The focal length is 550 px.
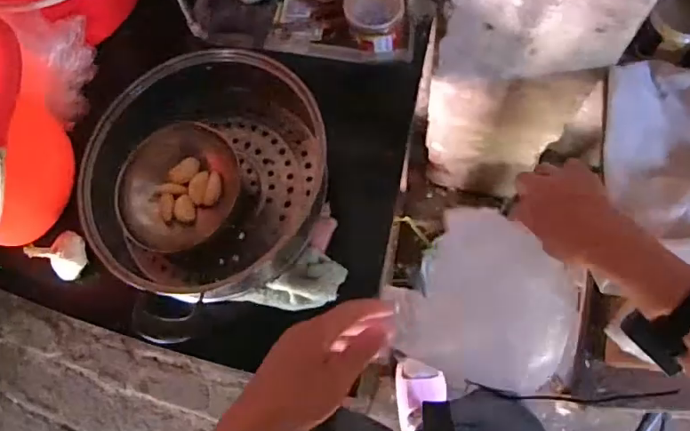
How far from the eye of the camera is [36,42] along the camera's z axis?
1.710ft

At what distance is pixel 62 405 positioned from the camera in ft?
4.193

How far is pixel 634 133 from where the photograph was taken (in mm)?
634

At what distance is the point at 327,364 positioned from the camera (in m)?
0.387

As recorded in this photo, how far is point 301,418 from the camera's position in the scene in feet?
1.227

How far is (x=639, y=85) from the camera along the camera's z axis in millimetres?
644
